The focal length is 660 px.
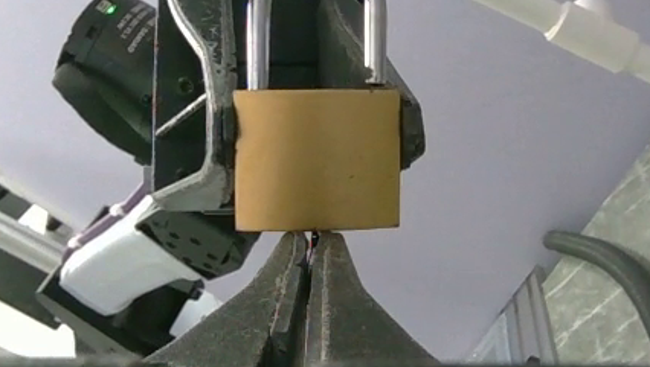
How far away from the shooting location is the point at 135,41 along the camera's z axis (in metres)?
0.306

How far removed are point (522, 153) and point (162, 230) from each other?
0.491 metres

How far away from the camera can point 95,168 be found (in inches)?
36.09

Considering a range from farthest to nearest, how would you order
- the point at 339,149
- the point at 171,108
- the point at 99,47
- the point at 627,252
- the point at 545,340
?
the point at 545,340 > the point at 627,252 > the point at 99,47 > the point at 171,108 > the point at 339,149

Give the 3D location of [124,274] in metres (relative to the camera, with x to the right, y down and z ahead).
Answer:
(-0.144, 0.065, 0.481)

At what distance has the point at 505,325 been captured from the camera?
0.807 meters

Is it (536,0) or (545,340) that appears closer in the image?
(536,0)

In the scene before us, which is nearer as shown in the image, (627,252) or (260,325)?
(260,325)

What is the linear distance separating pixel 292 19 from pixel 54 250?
0.762 m

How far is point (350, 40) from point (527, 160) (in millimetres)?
602

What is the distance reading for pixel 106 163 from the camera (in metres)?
0.909

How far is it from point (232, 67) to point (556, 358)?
1.887 ft

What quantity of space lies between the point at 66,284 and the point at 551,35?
419 millimetres

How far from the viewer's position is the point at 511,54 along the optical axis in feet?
2.319

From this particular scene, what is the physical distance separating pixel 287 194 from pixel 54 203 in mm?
901

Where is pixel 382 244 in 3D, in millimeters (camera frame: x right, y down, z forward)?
(72, 76, 833)

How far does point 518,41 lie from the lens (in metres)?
0.700

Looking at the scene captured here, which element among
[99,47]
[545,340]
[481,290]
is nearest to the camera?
[99,47]

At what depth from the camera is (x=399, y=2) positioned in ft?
2.329

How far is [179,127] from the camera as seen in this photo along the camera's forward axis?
20.6 cm

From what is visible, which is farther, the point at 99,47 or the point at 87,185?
the point at 87,185

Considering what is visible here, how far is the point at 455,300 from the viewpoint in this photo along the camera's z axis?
84.7 cm

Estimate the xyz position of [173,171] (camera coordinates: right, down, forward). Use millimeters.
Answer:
(-48, -4, 212)
